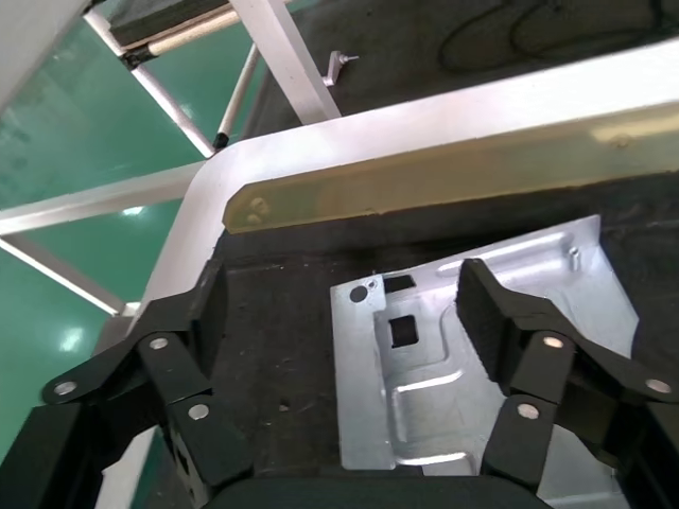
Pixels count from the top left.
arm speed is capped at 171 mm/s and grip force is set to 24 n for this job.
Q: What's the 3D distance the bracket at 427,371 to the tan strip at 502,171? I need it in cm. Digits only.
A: 11.2
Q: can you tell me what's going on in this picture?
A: a black two-fingered gripper is over a stamped silver metal part lying on a dark surface, with a pale metal frame and a shiny green floor around it.
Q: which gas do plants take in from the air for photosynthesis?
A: carbon dioxide
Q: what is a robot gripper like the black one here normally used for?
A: it's used for grabbing and holding things so they can be moved.
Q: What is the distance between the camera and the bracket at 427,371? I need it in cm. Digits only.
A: 20.1
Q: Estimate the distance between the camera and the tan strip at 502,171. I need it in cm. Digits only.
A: 24.2
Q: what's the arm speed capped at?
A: 171 mm/s
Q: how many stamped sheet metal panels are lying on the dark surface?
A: there's just one.
